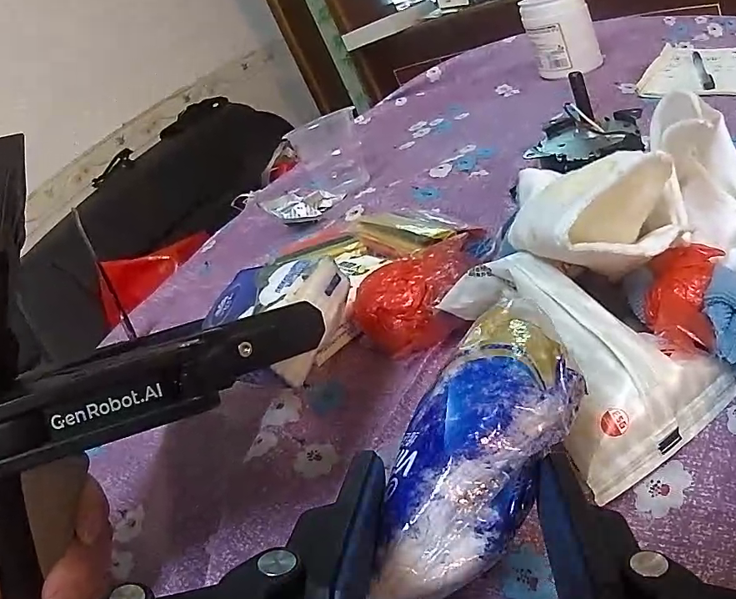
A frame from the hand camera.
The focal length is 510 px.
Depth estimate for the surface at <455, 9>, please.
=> Its depth is about 1258 millimeters.
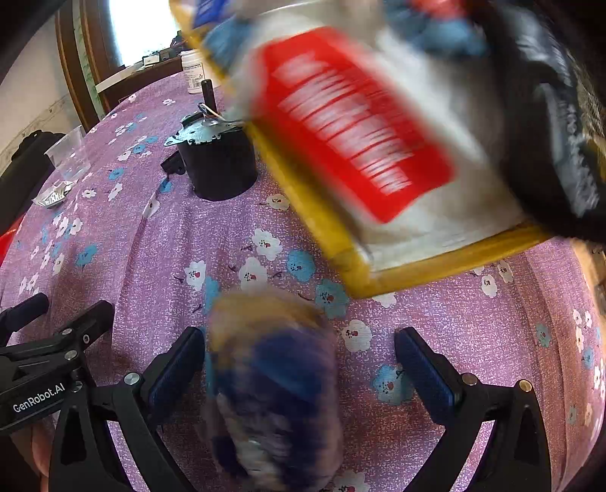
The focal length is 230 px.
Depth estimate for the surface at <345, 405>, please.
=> Its depth is about 95 millimeters.
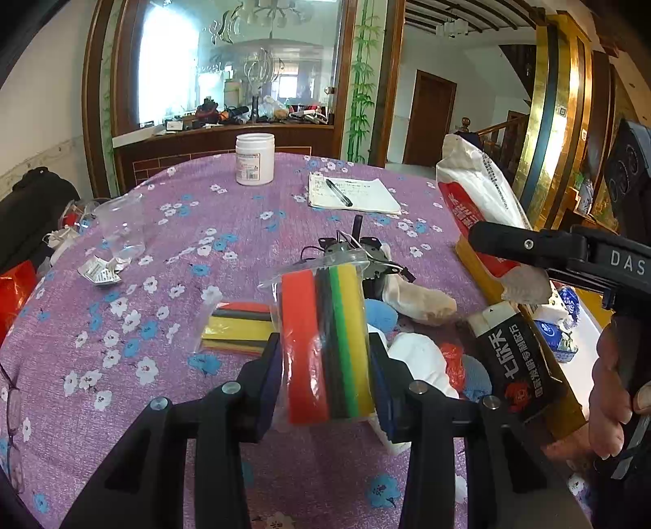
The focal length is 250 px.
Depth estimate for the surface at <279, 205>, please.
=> Its depth is about 417 millimeters.
